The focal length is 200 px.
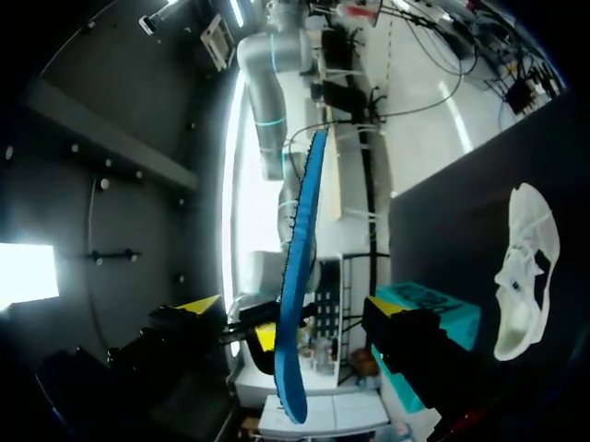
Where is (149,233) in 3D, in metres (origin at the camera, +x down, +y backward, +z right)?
(0.101, -2.120, -1.984)

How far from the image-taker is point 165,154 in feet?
7.707

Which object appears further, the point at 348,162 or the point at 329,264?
the point at 348,162

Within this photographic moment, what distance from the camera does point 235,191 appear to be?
326.8 centimetres

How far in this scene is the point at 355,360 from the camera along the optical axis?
263.0 centimetres

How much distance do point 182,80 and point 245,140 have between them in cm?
182.9

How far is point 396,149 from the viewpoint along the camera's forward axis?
2104 millimetres

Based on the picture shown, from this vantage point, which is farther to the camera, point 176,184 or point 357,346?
point 357,346

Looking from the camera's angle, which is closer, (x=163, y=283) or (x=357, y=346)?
(x=163, y=283)

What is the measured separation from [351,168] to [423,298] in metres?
3.161

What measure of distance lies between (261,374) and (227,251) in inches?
96.41

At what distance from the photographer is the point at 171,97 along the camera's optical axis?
2189 mm

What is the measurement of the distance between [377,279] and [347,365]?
5.815ft

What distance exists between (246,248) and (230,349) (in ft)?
6.010

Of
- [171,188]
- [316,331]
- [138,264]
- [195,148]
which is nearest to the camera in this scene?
[138,264]

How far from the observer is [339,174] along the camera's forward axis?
8.705ft

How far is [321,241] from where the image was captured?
311.7 centimetres

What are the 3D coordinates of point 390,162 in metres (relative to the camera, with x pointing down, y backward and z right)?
(-0.878, -2.361, 1.314)

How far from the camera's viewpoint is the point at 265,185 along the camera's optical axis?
10.631 ft

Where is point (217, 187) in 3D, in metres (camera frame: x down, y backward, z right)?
(-0.656, -3.075, -1.324)

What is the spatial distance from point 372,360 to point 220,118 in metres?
5.110

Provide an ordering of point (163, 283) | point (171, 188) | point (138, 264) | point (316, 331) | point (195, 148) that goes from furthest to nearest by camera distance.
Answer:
point (195, 148) → point (316, 331) → point (171, 188) → point (163, 283) → point (138, 264)

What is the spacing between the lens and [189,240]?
3011 mm
